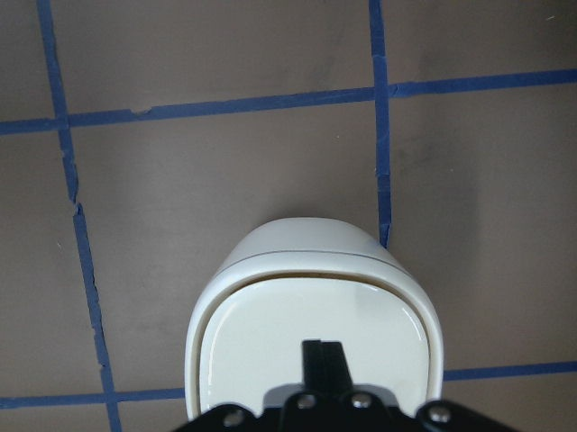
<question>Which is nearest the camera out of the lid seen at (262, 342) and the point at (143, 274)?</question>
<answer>lid seen at (262, 342)</answer>
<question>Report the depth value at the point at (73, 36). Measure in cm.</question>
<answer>30.2</answer>
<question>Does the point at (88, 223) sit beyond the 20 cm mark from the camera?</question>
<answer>yes</answer>
